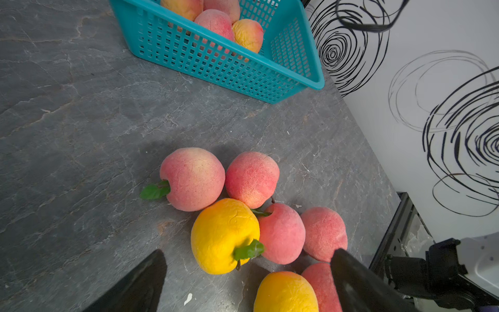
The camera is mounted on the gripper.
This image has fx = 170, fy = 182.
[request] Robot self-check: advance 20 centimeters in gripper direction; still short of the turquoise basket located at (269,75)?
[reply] yes
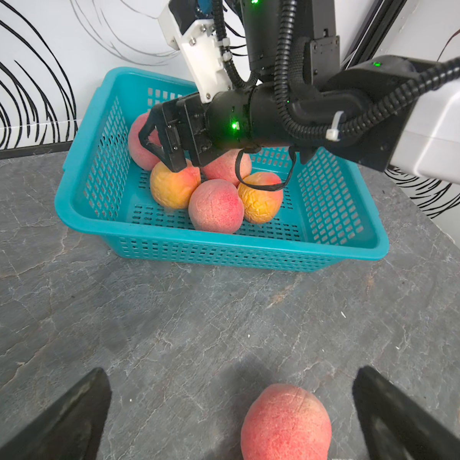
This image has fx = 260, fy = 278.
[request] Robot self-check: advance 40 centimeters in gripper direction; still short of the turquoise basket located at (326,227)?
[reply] no
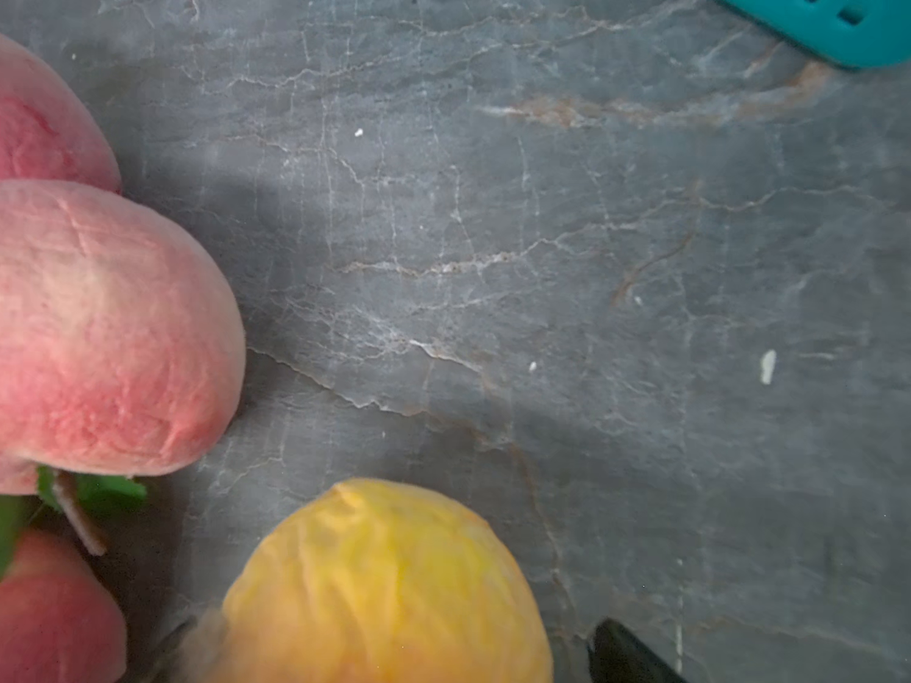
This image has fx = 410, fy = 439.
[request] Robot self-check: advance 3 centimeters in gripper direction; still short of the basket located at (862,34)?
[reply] yes
